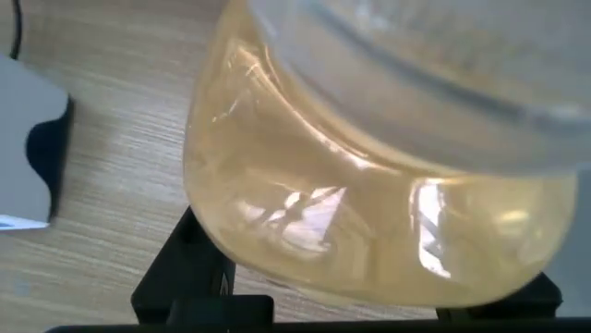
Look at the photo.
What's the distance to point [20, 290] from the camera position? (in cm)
21.4 cm

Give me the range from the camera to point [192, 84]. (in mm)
262 mm

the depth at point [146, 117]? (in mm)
253 mm

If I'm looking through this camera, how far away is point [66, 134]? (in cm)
24.6 cm

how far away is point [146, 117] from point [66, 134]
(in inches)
2.6 in

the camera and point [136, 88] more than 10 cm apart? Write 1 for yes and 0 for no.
1

